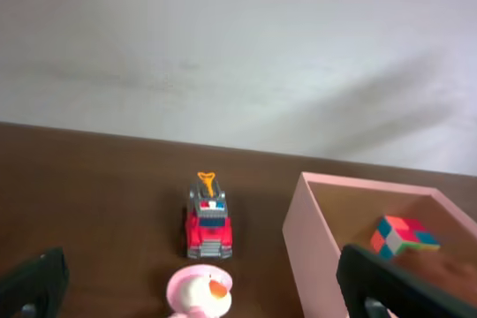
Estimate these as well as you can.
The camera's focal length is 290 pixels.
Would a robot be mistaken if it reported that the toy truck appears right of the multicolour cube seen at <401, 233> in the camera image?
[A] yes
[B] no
A
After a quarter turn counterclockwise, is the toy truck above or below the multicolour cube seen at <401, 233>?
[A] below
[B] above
A
